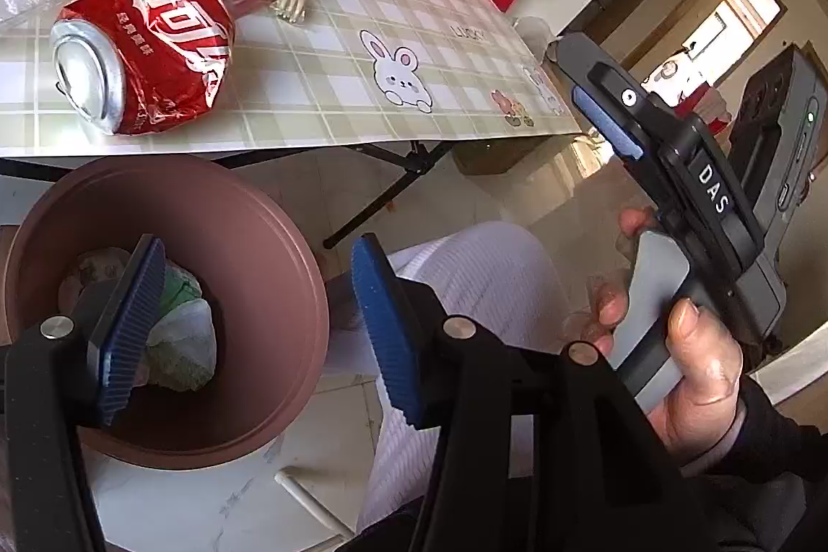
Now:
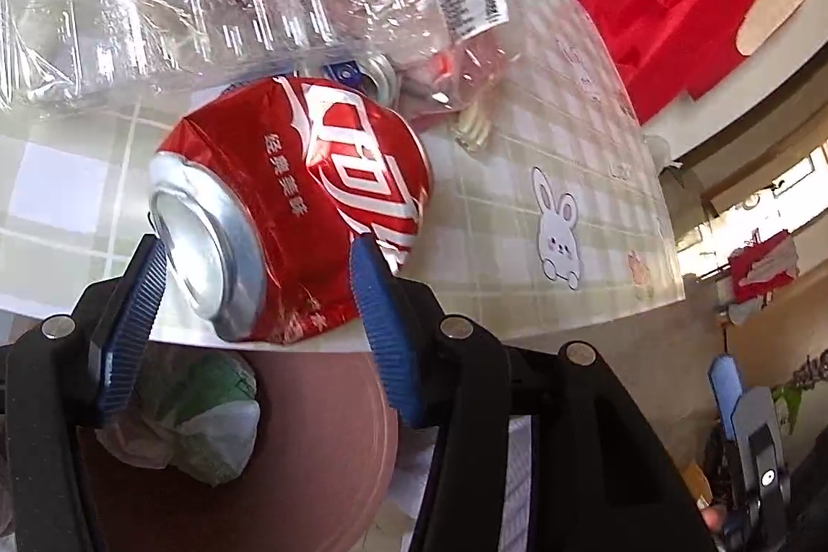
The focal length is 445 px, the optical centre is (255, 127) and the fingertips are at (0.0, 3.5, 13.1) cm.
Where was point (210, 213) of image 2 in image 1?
[84, 41]
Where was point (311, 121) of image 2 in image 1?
out of view
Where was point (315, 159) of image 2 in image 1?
[150, 20]
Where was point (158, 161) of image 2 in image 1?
[52, 30]
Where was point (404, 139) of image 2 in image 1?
out of view
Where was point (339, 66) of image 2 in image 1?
out of view
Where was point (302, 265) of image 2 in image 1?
[154, 81]
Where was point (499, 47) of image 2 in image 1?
out of view
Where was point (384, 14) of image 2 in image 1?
out of view
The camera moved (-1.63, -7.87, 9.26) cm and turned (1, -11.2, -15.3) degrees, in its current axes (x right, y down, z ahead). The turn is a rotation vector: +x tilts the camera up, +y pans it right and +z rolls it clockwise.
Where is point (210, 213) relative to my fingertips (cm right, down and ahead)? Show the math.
Same point in image 1: (84, 41)
Lens distortion: small
Without the rotation = (84, 41) rotated by (-1, 11.2, 15.3) degrees = (203, 24)
Parallax in y = 24 - 213 = -189 px
Pixels from centre = 24 - 127 = -103 px
Depth = (focal length * move down - pixels from centre * move ahead) / parallax = (445 * (-7.87) - (-103) * 9.26) / (-189) = (-3502.15 - (-953.78)) / (-189) = -2548.37 / (-189) = 13.5 cm
Right of the camera = (x - centre x) * depth / focal length = (210 - 255) * 13.5 / 445 = -1.4 cm
Down from the camera = (y - centre y) * depth / focal length = (213 - 127) * 13.5 / 445 = 2.6 cm
Offset = (right, down, depth) - fingertips = (-1.4, 2.6, 13.5) - (0.0, 3.5, 13.1) = (-1.4, -0.9, 0.4) cm
Would closing now pinch that exact spot? maybe
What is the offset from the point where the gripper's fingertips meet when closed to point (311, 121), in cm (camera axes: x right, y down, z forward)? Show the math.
Same point in image 1: out of view, so can't triangulate
Depth by eye ~ 17.0 cm
Right of the camera = (x - centre x) * depth / focal length = (311 - 255) * 17.0 / 445 = 2.1 cm
Down from the camera = (y - centre y) * depth / focal length = (121 - 127) * 17.0 / 445 = -0.2 cm
Offset = (right, down, depth) - fingertips = (2.1, -0.2, 17.0) - (0.0, 3.5, 13.1) = (2.1, -3.7, 3.9) cm
Would closing now pinch that exact spot? no
